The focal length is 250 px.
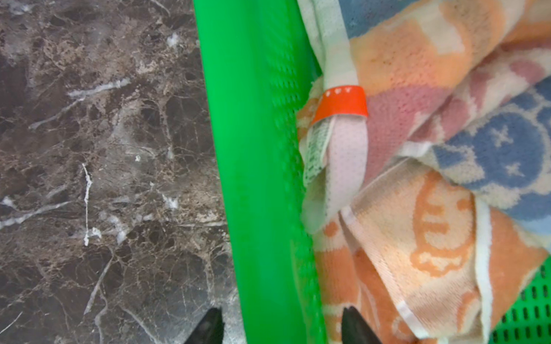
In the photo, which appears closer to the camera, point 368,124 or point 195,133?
point 368,124

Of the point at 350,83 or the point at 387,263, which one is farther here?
the point at 387,263

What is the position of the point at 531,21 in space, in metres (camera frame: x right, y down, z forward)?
(0.113, -0.062, 0.108)

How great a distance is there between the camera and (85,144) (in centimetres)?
18.1

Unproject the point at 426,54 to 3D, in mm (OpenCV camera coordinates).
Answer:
(59, -43, 96)

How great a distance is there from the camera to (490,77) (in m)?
0.11

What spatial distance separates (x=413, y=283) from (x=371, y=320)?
2.8 cm

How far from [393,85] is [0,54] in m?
0.27

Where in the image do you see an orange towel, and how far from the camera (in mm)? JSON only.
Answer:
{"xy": [426, 265], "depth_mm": 119}

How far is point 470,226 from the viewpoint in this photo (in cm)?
11.8

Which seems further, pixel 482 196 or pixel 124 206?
pixel 124 206

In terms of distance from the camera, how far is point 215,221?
0.564ft

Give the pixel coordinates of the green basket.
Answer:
(262,152)

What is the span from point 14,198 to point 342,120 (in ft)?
0.79

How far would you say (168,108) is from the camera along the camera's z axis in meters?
0.18

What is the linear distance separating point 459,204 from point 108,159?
22.1cm

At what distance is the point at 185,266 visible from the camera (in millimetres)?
173

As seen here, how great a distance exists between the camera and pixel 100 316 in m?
0.18

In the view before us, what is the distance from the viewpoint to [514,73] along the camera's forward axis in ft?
0.34
